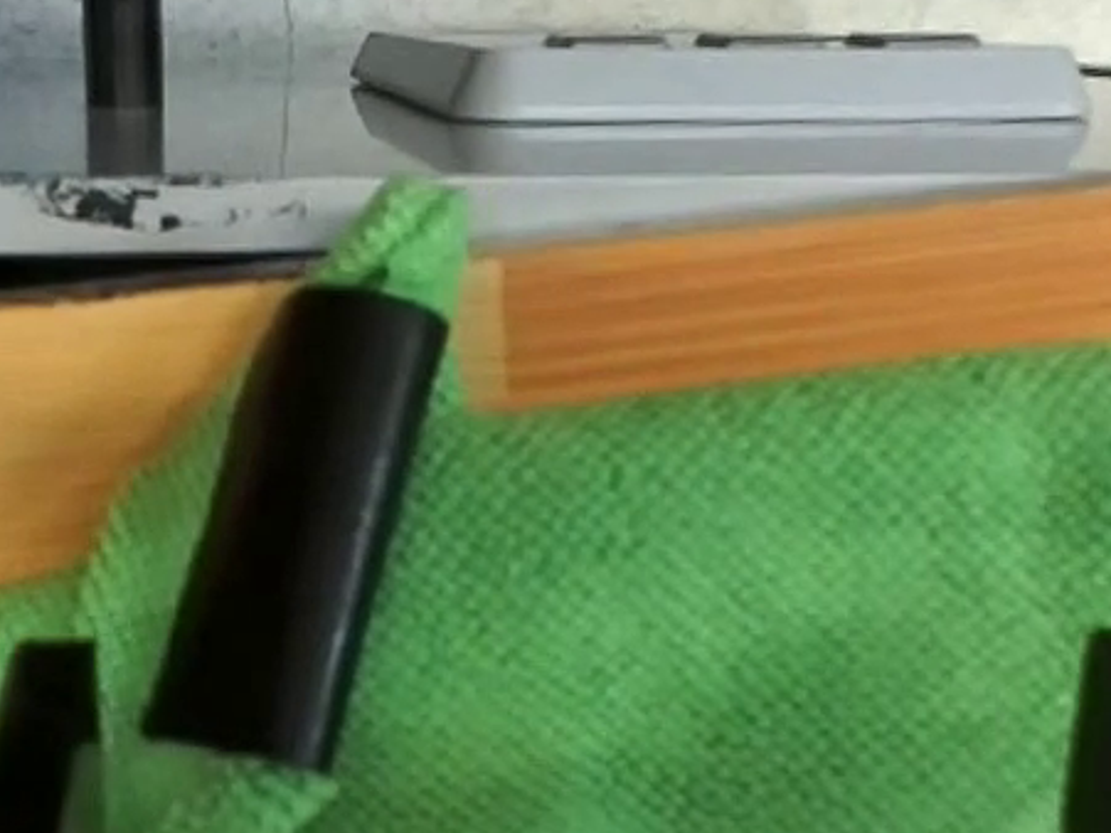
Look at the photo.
the short black cylinder at (x=306, y=536) tip-to-tip length - 5.2 centimeters
the short black cylinder at (x=306, y=536) est. width - 2.0 centimeters
